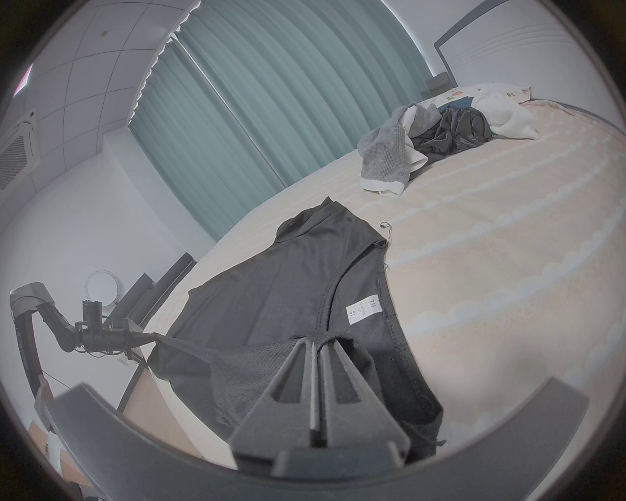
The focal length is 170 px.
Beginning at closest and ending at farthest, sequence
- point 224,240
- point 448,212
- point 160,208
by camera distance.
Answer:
point 448,212 < point 224,240 < point 160,208

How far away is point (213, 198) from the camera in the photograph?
2.02 metres

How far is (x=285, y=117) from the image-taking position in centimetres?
128.0

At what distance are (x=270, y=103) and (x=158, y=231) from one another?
7.022 feet

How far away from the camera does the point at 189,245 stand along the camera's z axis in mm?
2151

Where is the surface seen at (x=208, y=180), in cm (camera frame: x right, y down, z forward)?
(-133.6, -89.3, 186.0)

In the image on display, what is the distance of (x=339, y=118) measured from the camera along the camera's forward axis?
3.972 ft

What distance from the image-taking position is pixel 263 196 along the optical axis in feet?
6.10

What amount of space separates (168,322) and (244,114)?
1.79 m

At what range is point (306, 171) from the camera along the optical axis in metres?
1.57

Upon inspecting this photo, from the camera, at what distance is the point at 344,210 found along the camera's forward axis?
0.30 m

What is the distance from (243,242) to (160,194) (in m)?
2.43

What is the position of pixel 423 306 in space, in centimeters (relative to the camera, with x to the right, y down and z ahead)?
(8.8, 4.4, 11.5)

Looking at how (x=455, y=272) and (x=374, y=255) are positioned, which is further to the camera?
(x=374, y=255)

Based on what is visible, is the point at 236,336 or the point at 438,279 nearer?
the point at 438,279

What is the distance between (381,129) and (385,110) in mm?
1288

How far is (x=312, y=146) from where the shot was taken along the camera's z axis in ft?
4.62

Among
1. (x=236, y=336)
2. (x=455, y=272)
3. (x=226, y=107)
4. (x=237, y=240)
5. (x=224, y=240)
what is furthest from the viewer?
(x=226, y=107)

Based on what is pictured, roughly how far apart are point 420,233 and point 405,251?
33 mm

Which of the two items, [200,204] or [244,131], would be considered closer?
[244,131]

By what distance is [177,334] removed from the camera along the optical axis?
0.32 metres

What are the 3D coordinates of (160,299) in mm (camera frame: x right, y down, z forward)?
(-1918, 614, 1630)

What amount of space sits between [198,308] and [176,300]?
416 mm
